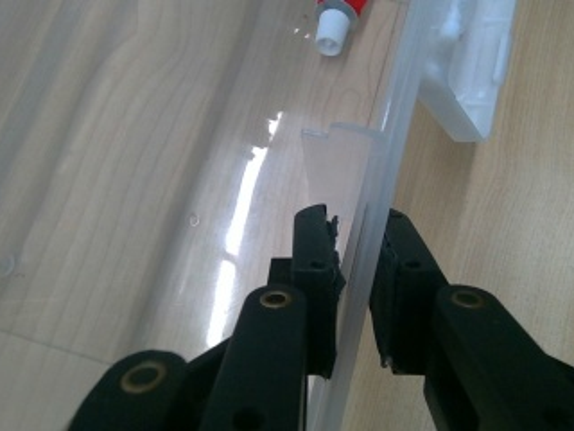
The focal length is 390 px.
the tube located at (338, 22) depth value:
19 centimeters
range to pixel (124, 282):
19 centimeters
measured depth of pixel (58, 291):
19 centimeters
